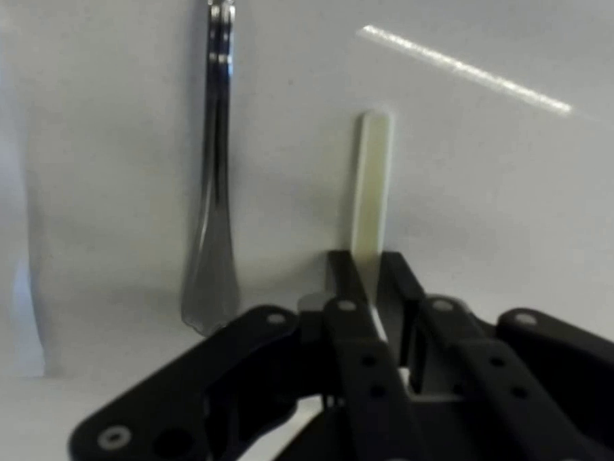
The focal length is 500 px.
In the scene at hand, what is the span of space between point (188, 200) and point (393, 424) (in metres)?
0.10

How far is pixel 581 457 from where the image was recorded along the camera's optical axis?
0.07 meters

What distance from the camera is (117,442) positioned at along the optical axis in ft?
0.26

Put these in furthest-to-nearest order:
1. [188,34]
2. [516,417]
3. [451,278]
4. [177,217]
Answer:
1. [451,278]
2. [177,217]
3. [188,34]
4. [516,417]

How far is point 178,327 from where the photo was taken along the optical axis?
177mm

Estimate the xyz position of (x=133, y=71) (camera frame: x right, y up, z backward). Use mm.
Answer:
(-49, 45, -138)

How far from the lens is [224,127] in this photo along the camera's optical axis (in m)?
0.15

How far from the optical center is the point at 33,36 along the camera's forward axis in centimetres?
13.1

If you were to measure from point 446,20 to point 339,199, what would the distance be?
5.9cm

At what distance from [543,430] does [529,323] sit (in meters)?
0.04

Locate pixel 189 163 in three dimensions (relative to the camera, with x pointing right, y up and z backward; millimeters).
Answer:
(-36, 20, -151)

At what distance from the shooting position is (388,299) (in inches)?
6.13

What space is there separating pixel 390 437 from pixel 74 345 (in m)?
0.14

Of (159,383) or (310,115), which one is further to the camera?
(310,115)

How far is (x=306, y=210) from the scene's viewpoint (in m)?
0.16

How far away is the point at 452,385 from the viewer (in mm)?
105

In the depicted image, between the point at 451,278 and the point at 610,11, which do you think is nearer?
the point at 610,11

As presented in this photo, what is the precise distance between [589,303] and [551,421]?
12.6 centimetres

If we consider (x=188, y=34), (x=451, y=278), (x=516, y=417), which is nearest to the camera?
(x=516, y=417)

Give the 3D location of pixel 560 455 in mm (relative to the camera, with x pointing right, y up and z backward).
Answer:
(36, -32, -74)

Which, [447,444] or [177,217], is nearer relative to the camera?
[447,444]

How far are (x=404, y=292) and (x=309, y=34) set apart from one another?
7.6cm

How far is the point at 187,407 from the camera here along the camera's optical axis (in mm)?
89
